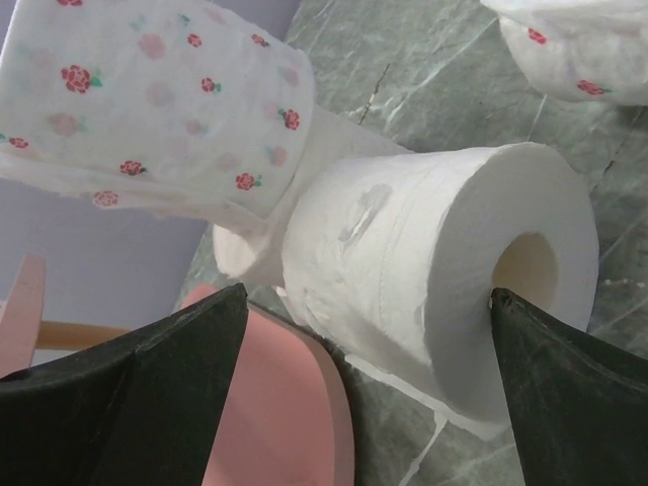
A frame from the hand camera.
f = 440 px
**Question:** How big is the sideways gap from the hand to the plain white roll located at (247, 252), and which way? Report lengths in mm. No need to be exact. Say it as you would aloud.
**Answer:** sixty-eight millimetres to the left

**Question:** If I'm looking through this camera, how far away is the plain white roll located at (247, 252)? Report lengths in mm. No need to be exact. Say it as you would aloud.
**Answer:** two hundred thirty-seven millimetres

